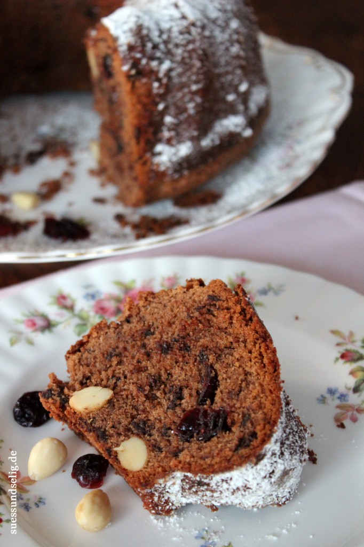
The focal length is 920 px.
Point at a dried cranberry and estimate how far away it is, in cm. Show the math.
Position in the image: (202, 423)
Edges: (176, 430), (226, 417)
Apparent span = sqrt((226 - 176)^2 + (430 - 417)^2) = 52 px
Real span: about 1.7 cm
Depth = focal length * real span / apparent span = 920 * 1.7 / 52 = 30.1 cm
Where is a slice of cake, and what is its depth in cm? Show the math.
Position in the image: (184, 400)
Edges: (88, 334), (298, 478)
Apparent span = sqrt((298 - 88)^2 + (478 - 334)^2) = 255 px
Real span: about 8.8 cm
Depth = focal length * real span / apparent span = 920 * 8.8 / 255 = 31.7 cm
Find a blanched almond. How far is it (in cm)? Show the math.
Position in the image: (90, 399)
Edges: (69, 405), (113, 392)
Apparent span = sqrt((113 - 69)^2 + (405 - 392)^2) = 46 px
Real span: about 1.6 cm
Depth = focal length * real span / apparent span = 920 * 1.6 / 46 = 32.0 cm
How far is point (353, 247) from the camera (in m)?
0.420
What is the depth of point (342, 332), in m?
0.357
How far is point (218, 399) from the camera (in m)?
0.312
